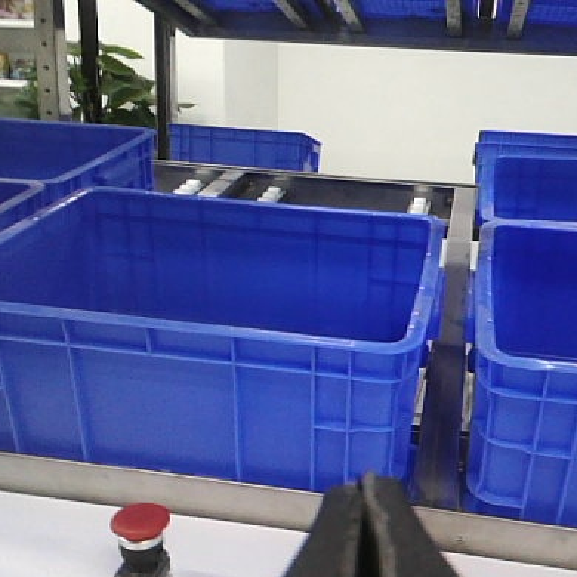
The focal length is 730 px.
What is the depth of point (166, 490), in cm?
63.0
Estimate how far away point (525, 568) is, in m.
0.584
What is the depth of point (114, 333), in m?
0.575
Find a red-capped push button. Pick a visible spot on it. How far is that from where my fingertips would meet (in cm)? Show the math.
Where the fingertips would meet: at (369, 538), depth ≈ 11.7 cm
Red-capped push button: at (139, 521), depth ≈ 49.1 cm
Ahead = object depth - fingertip depth = 49.1 - 11.7 = 37.4 cm
Right of the fingertips ≈ -14.4 cm
Down from the fingertips ≈ 9.1 cm
Distance = sqrt(ahead^2 + right^2 + down^2) = sqrt(37.4^2 + (-14.4)^2 + 9.1^2) = 41.1 cm
